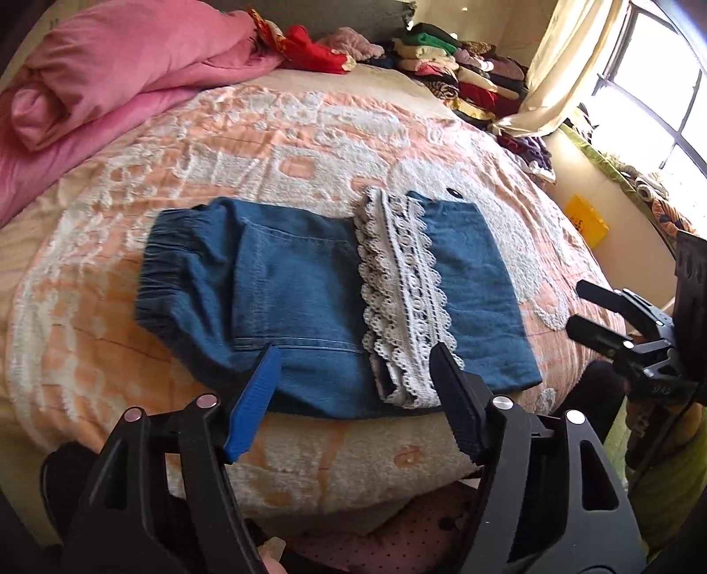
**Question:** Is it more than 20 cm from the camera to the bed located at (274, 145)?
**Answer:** Yep.

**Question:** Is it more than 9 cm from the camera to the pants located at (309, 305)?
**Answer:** Yep.

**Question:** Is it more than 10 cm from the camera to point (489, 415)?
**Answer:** Nope.

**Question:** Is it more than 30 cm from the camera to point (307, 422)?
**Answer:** Nope.

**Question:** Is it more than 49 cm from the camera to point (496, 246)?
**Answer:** Nope.

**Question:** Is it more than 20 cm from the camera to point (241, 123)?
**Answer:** Yep.

